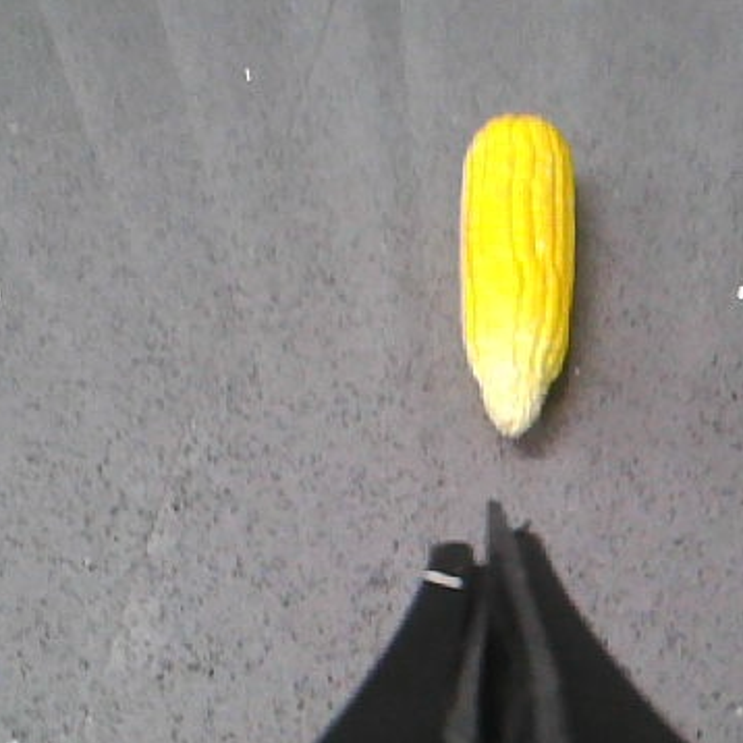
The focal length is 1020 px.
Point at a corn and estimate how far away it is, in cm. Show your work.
Pixel: (517, 189)
Endpoints: (461, 276), (573, 276)
Apparent size = 573 − 461 = 112 px
Physical size ≈ 4.5 cm
Distance = focal length × physical size ÷ apparent size = 1020 × 4.5 ÷ 112 = 41.0 cm
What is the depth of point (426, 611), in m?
0.095
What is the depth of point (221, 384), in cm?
41.8
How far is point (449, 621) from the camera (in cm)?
9.2
